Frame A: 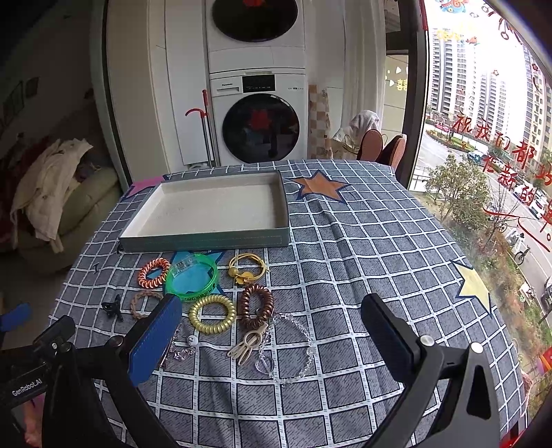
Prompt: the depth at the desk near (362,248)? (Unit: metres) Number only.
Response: 0.304

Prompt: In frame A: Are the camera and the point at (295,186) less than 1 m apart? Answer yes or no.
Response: Yes.

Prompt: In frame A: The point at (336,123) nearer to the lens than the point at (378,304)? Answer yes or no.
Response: No.

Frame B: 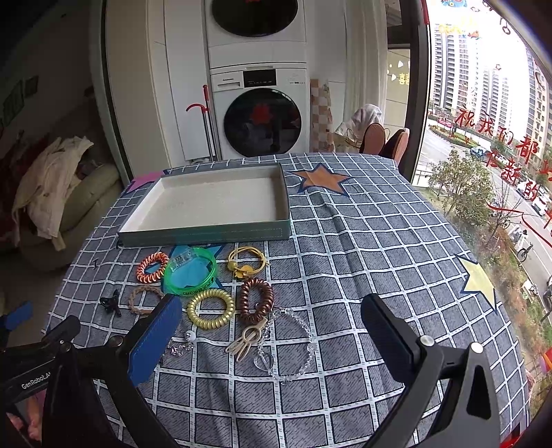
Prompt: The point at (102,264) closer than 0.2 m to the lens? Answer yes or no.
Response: No.

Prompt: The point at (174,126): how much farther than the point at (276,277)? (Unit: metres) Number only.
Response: 0.868

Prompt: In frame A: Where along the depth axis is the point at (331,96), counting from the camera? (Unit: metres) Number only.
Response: 1.237

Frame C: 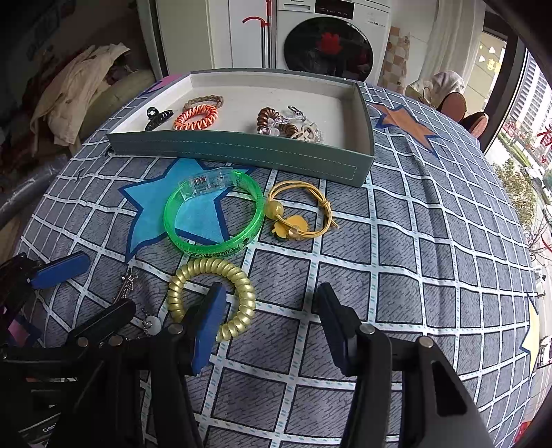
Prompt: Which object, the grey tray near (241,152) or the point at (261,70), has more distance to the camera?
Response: point at (261,70)

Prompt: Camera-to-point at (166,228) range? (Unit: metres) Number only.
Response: 0.140

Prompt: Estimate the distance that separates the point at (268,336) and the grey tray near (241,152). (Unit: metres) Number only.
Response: 0.143

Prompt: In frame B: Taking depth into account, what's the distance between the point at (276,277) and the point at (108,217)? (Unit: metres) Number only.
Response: 0.434

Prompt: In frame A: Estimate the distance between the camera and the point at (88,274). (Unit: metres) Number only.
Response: 0.281

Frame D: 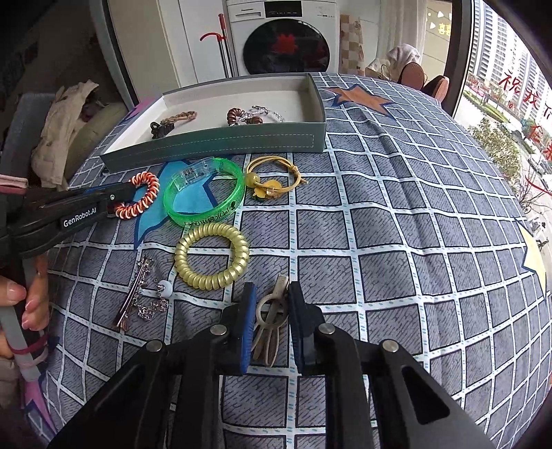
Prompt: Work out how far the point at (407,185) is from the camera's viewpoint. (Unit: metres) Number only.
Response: 0.170

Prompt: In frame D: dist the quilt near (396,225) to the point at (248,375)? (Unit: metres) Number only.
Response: 0.152

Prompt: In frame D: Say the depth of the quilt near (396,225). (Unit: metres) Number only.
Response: 0.148

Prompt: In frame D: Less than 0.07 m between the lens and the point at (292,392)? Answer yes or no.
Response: No.

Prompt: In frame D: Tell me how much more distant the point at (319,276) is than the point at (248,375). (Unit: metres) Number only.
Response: 0.030

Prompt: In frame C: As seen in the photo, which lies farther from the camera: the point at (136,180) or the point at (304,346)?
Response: point at (136,180)

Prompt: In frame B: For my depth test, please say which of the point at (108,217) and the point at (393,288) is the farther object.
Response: point at (108,217)

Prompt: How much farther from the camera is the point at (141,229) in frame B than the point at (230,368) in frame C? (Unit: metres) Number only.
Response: 0.247

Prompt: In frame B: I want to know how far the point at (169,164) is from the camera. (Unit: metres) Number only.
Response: 1.047

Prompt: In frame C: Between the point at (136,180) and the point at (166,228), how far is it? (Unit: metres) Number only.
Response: 0.087

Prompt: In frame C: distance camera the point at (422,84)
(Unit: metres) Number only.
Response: 0.562

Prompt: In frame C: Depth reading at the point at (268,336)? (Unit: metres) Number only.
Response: 0.112

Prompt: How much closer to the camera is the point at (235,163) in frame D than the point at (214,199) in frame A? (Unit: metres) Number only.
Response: 0.245

